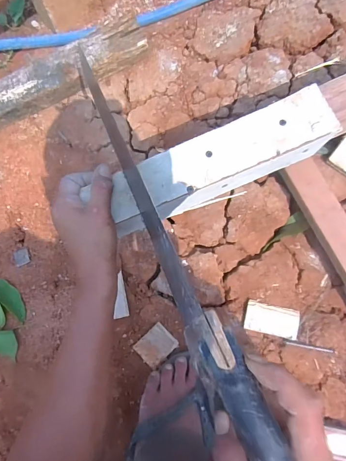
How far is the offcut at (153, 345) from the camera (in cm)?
55.0
